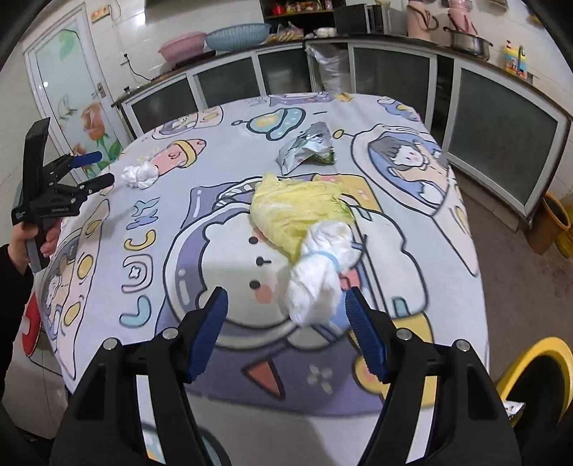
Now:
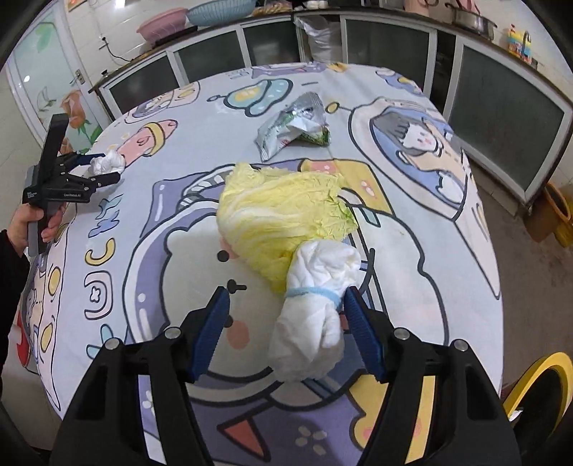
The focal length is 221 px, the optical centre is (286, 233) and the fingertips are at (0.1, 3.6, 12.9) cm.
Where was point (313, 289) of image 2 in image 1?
[317, 252]
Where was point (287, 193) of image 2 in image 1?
[302, 195]
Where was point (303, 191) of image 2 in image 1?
[313, 194]
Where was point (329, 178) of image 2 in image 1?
[333, 185]
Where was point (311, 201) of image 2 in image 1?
[319, 200]
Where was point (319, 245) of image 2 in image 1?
[321, 223]
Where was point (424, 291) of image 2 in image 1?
[405, 263]
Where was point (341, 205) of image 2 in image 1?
[342, 204]
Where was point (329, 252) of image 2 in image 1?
[328, 226]
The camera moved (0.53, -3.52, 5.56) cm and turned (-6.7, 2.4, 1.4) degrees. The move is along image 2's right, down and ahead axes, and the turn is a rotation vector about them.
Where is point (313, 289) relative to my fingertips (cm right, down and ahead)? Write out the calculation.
Match in image 1: (317, 252)
Lens distortion: small
Without the rotation = (317, 252) rotated by (6.7, -2.4, -1.4) degrees = (308, 225)
Parallax in y = 225 - 289 = -64 px
Pixels from centre = 225 - 233 = -8 px
Depth = (focal length * move down - pixels from centre * move ahead) / parallax = (221 * (-3.52) - (-8) * 5.56) / (-64) = (-777.92 - (-44.48)) / (-64) = -733.44 / (-64) = 11.5 cm
Right of the camera = (x - centre x) * depth / focal length = (313 - 286) * 11.5 / 221 = 1.4 cm
Down from the camera = (y - centre y) * depth / focal length = (289 - 233) * 11.5 / 221 = 2.9 cm
Offset = (right, down, depth) - fingertips = (1.4, 2.9, 11.5) - (0.1, 3.6, 12.9) = (1.3, -0.7, -1.4) cm
If I closed now, would that point be between the fingertips? yes
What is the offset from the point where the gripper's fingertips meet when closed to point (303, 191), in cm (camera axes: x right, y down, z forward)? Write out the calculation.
Match in image 1: (313, 194)
Lens distortion: small
Without the rotation = (313, 194) rotated by (6.7, -2.4, -1.4) degrees = (303, 166)
Parallax in y = 166 - 191 = -25 px
Pixels from centre = 166 - 233 = -67 px
Depth = (focal length * move down - pixels from centre * move ahead) / parallax = (221 * (-3.52) - (-67) * 5.56) / (-25) = (-777.92 - (-372.52)) / (-25) = -405.4 / (-25) = 16.2 cm
Right of the camera = (x - centre x) * depth / focal length = (303 - 286) * 16.2 / 221 = 1.2 cm
Down from the camera = (y - centre y) * depth / focal length = (191 - 233) * 16.2 / 221 = -3.1 cm
Offset = (right, down, depth) - fingertips = (1.2, -3.1, 16.2) - (0.1, 3.6, 12.9) = (1.1, -6.7, 3.3) cm
If I closed now, would that point be between the fingertips? no
